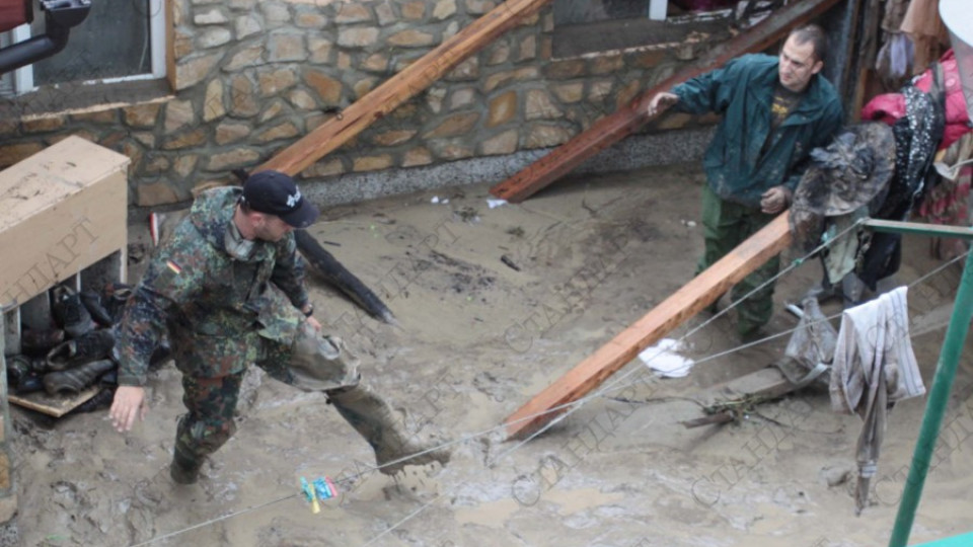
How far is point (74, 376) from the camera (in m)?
6.57
